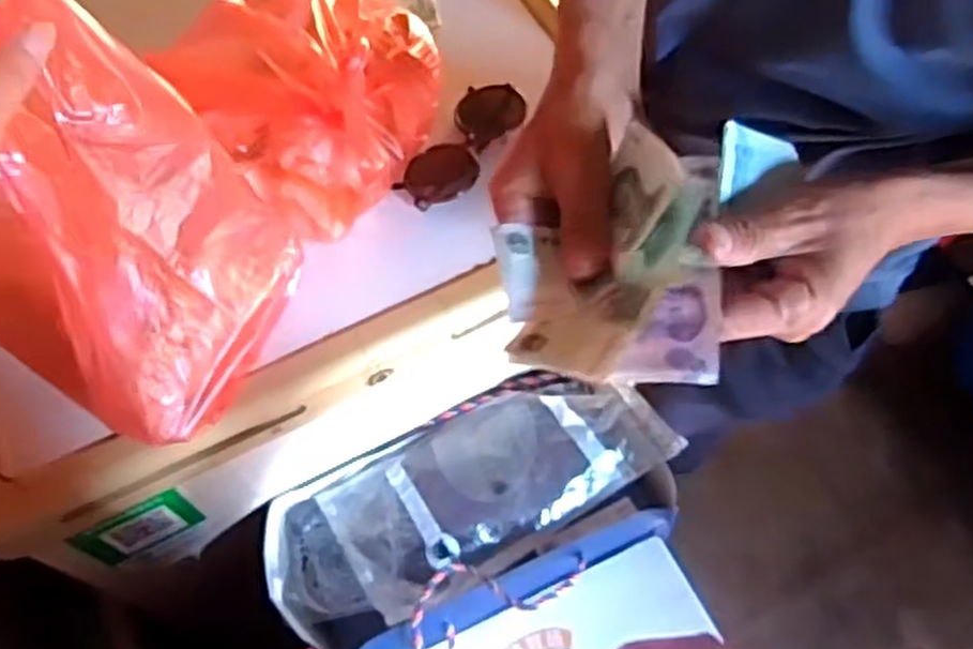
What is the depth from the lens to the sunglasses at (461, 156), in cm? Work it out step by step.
Edge pixels: (512, 86), (416, 207)
Real span across the line of sight ≈ 11.8 cm
Span in the image = √((512 − 416)² + (207 − 86)²) = 154 px
Focal length ≈ 850 px
Depth = focal length × real span / span in the image = 850 × 11.8 / 154 = 65.1 cm
